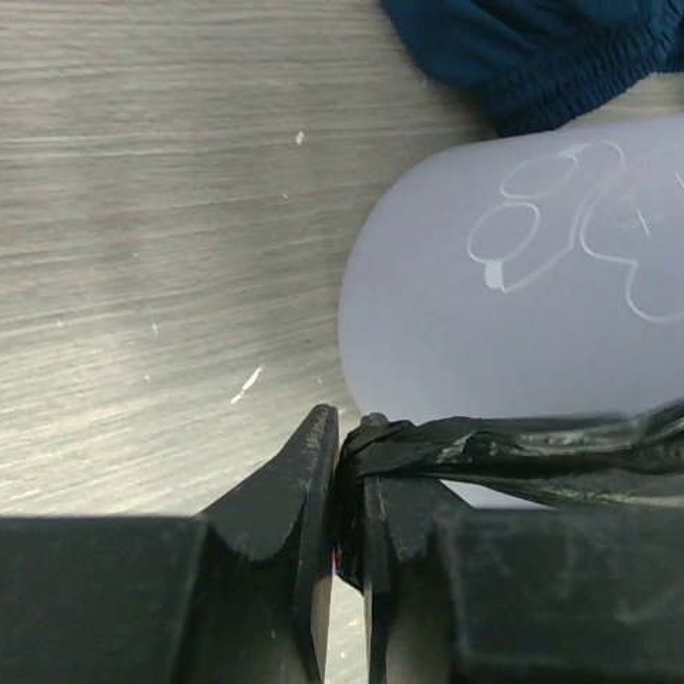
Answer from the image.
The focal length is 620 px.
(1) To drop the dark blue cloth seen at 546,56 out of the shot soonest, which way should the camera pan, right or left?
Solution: left
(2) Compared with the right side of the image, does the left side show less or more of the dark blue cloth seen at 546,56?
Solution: less
